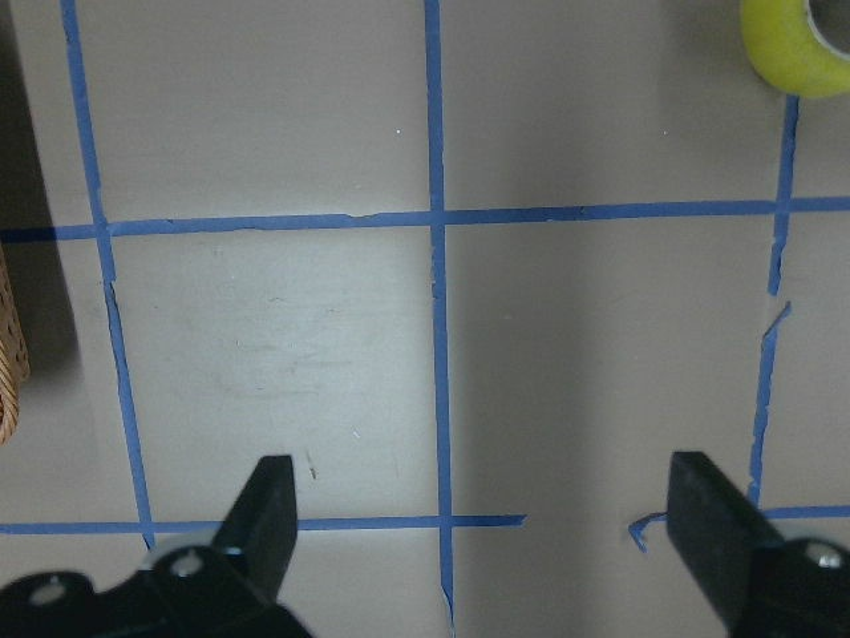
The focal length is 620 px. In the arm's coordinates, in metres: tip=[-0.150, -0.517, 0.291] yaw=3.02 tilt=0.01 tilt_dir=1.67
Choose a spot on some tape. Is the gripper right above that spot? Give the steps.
Tape: pixel (794, 39)
Where the gripper would land: (460, 283)
Error right in the image ~ 0.196 m
Error up in the image ~ 0.149 m
Image right, in the arm's axes = (cos(yaw), sin(yaw)) = (cos(3.02), sin(3.02)) = (-0.993, 0.121)
Image up, in the arm's axes = (-sin(yaw), cos(yaw)) = (-0.121, -0.993)
Move = error right * image right + error up * image up = 0.196 * (-0.993, 0.121) + 0.149 * (-0.121, -0.993) = (-0.213, -0.124) m
Target = tip + move = (-0.150, -0.517) + (-0.213, -0.124) = (-0.363, -0.641) m
Distance to move = sqrt((-0.213)**2 + (-0.124)**2) = 0.246 m
Lined up (within 0.02 m)? 0.246 >= 0.02, so no
